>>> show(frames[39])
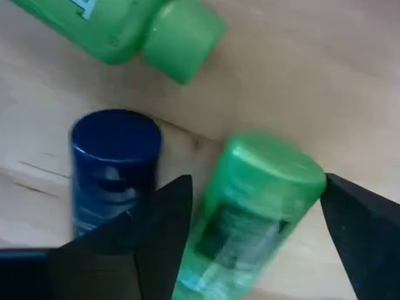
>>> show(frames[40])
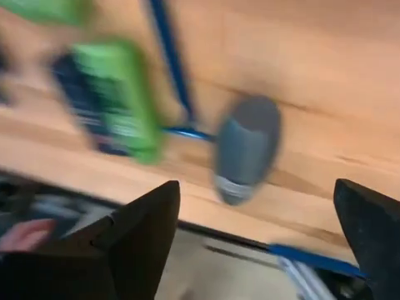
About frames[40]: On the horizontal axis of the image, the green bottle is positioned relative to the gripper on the left.
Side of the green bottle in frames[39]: right.
